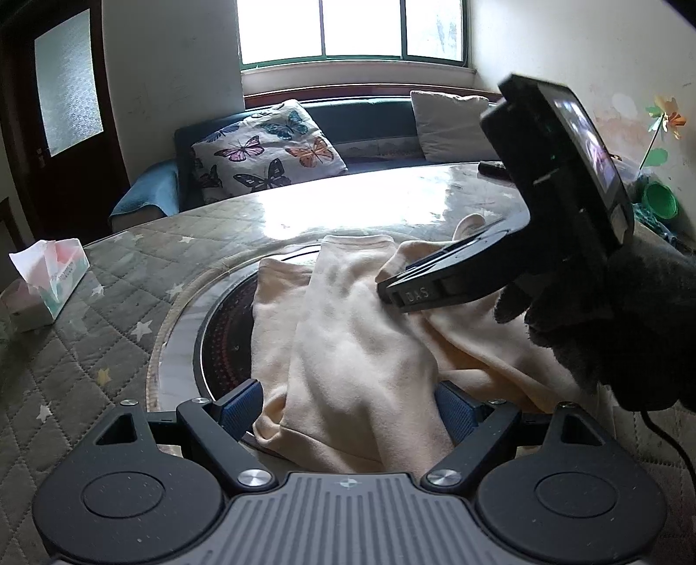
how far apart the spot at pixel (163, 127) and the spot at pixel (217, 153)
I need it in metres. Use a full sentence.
The distance from the spot at pixel (163, 127) to the spot at pixel (217, 153) is 0.55 m.
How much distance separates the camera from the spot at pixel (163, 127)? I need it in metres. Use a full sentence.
The estimated depth of the spot at pixel (163, 127) from the camera is 1.45 m.
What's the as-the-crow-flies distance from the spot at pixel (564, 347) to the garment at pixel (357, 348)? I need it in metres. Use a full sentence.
The vector from the spot at pixel (564, 347) to the garment at pixel (357, 348) has a length of 0.13 m.
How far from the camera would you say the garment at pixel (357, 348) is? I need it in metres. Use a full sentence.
The distance from the camera to the garment at pixel (357, 348) is 0.21 m.
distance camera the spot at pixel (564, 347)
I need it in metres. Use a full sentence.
The estimated depth of the spot at pixel (564, 347) from the camera is 0.14 m.
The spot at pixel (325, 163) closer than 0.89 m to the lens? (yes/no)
no
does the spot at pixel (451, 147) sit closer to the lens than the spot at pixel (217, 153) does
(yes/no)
no
